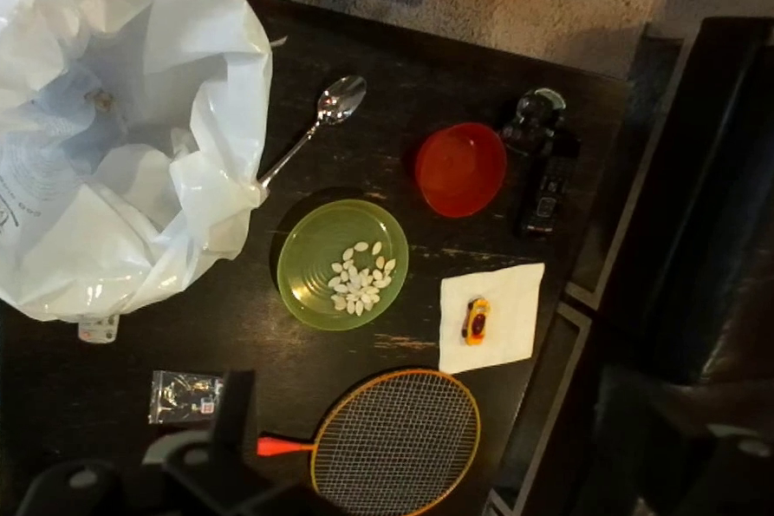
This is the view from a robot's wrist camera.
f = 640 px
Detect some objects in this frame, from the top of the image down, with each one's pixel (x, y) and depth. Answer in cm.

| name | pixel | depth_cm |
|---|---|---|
| metal spoon | [337, 102] | 77.1 |
| red bowl | [460, 168] | 84.6 |
| green plate | [304, 271] | 85.5 |
| white napkin | [512, 293] | 97.1 |
| orange toy car | [473, 330] | 97.2 |

